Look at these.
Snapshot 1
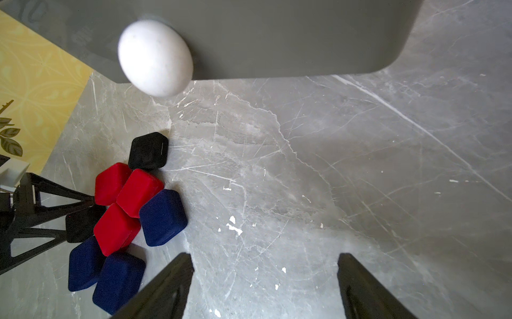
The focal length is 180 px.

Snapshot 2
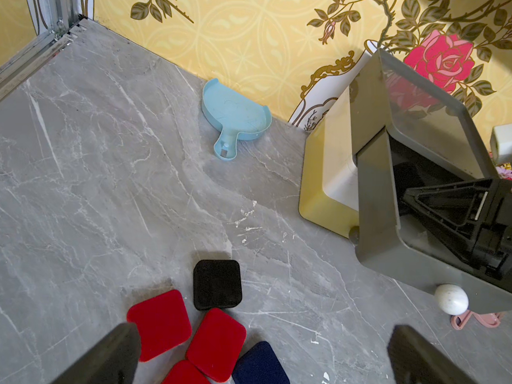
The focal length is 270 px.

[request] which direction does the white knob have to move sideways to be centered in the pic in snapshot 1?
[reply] Right
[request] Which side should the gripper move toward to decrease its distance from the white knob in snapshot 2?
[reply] Right
